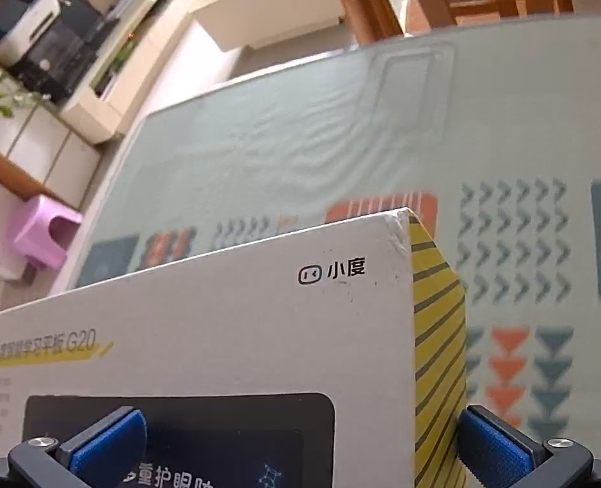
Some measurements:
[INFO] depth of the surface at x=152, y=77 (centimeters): 260.2
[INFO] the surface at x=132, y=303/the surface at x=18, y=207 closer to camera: surface at x=132, y=303
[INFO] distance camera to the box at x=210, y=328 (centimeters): 12.7
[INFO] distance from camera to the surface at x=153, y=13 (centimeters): 268.2
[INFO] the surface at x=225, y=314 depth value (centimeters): 12.6
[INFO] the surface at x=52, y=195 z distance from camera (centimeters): 215.0
